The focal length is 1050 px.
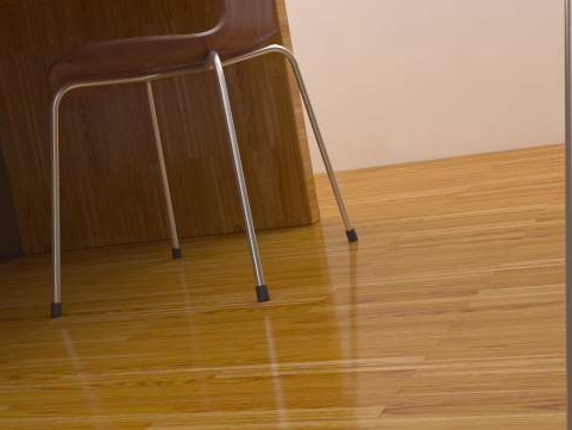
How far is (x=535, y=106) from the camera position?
9.48 ft

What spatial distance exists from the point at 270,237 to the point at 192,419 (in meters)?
1.07

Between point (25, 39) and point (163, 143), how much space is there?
40 centimetres

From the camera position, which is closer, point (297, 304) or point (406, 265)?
point (297, 304)

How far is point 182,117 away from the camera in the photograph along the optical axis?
7.32ft

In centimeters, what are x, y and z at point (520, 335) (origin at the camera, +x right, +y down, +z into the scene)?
(25, 13, 113)

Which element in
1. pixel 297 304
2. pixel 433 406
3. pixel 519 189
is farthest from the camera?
pixel 519 189

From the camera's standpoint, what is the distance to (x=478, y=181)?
2.39 m

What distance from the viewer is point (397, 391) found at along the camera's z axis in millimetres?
1014

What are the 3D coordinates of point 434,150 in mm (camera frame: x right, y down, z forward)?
(427, -184, 3021)

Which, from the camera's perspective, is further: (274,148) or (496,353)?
(274,148)

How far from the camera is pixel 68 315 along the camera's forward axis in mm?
1662

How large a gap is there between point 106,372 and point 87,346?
16 centimetres

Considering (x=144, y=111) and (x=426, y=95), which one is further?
(x=426, y=95)

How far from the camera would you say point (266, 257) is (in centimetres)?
187

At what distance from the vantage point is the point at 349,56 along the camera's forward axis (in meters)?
3.06

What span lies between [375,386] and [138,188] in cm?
135

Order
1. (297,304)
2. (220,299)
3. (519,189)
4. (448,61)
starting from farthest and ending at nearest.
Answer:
(448,61)
(519,189)
(220,299)
(297,304)

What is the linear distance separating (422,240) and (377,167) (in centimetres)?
129

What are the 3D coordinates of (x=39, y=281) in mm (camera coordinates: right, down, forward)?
(-473, 128, 2036)

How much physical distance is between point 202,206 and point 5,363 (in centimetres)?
90

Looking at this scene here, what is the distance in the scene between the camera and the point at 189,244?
85.9 inches

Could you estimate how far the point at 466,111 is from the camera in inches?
117
